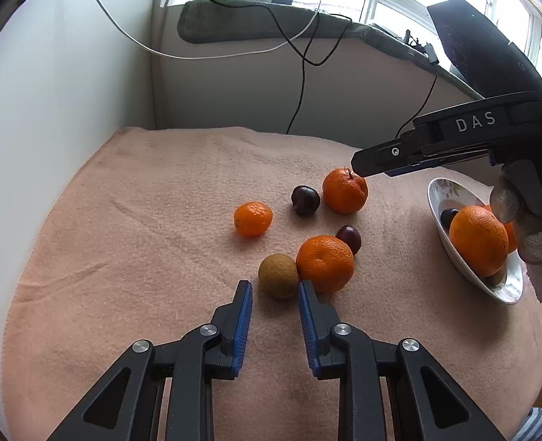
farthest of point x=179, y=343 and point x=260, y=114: point x=260, y=114
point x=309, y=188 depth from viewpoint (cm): 18.3
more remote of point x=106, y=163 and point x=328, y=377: point x=106, y=163
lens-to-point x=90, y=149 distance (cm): 19.1
